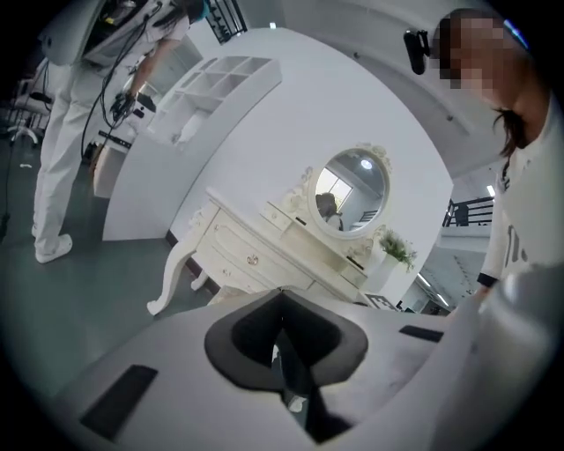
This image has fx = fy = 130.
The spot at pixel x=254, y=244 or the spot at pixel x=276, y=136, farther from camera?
The spot at pixel x=276, y=136.

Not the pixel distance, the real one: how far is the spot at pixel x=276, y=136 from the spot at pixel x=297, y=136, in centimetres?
Approximately 16.5 cm.

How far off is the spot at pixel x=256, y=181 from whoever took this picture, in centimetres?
Approximately 94.4 cm.

